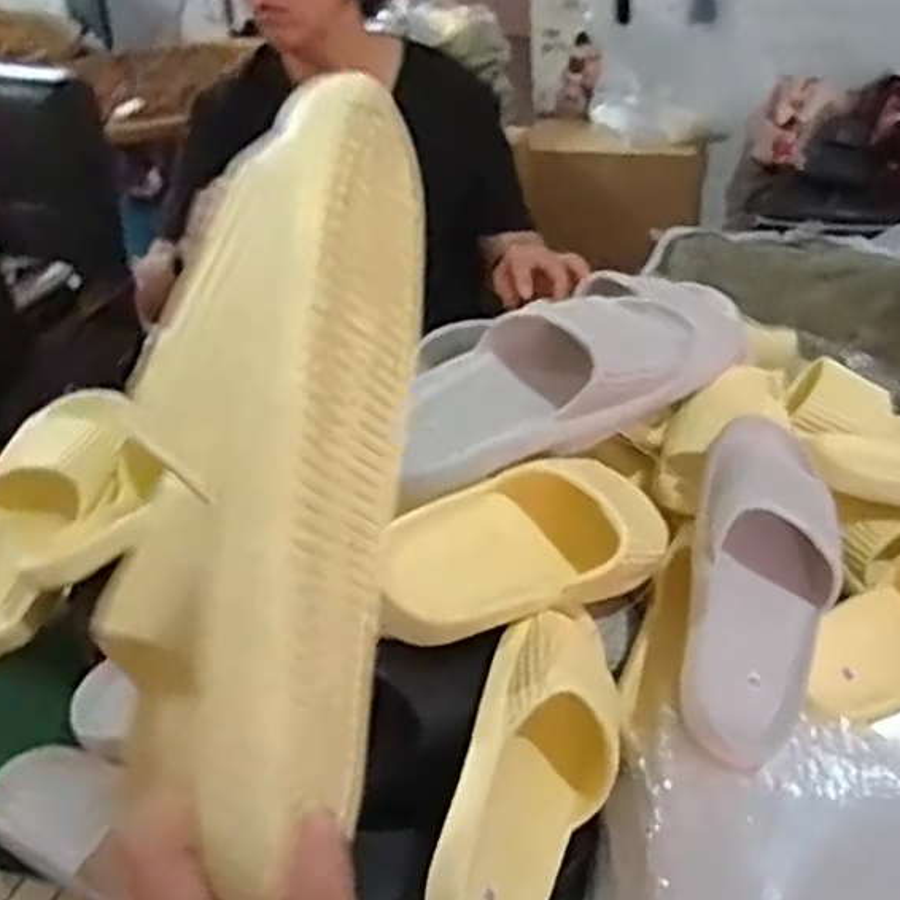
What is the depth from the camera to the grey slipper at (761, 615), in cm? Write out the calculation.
Opposite edges: (778, 424), (747, 770)
True size across the line of sight ≈ 23.6 cm
Size in the image = √((778 - 747)² + (770 - 424)²) = 347 px
Focal length ≈ 990 px
Distance = focal length · true size / size in the image = 990 · 23.6 / 347 = 67.3 cm
